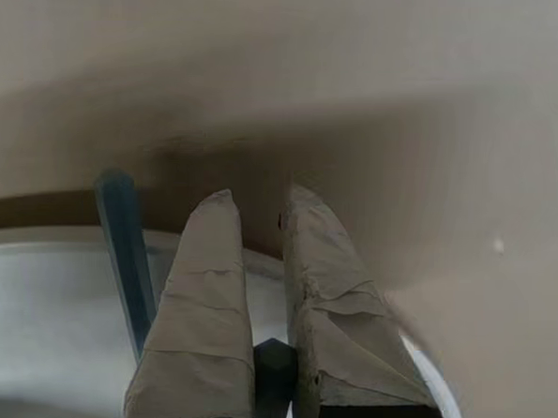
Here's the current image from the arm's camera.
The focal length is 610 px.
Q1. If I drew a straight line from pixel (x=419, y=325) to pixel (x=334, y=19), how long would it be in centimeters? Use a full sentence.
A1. Taking depth into account, pixel (x=419, y=325) and pixel (x=334, y=19) are 9.0 cm apart.

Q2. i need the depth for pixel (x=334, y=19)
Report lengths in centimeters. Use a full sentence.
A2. From the look of it, pixel (x=334, y=19) is 11.7 cm from the camera.

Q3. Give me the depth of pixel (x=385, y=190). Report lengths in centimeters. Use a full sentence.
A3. Measured from the camera, pixel (x=385, y=190) is 14.2 cm away.

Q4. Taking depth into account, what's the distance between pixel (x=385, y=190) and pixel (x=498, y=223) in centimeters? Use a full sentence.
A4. A straight line from pixel (x=385, y=190) to pixel (x=498, y=223) would be 3.1 cm long.

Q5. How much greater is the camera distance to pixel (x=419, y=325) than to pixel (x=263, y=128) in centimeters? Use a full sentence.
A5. The depth of pixel (x=419, y=325) minus the depth of pixel (x=263, y=128) comes out to 4.4 cm.

